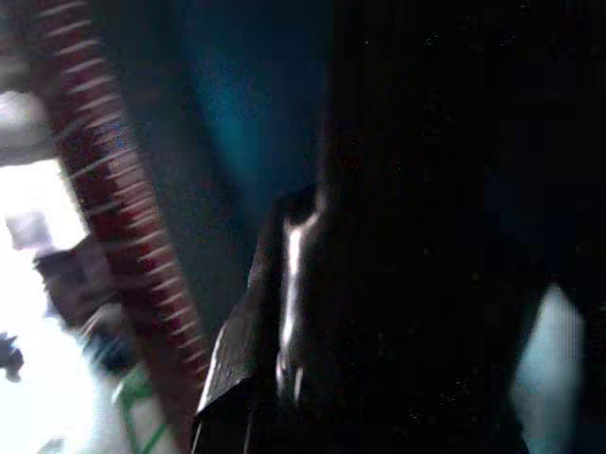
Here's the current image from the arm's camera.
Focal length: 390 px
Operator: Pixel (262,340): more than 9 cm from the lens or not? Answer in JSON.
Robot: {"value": false}
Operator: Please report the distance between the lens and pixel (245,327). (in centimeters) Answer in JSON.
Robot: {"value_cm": 6.6}
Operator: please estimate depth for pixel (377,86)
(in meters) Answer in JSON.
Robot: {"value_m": 0.071}
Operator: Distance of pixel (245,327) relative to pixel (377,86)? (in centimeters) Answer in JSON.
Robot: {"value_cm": 5.0}
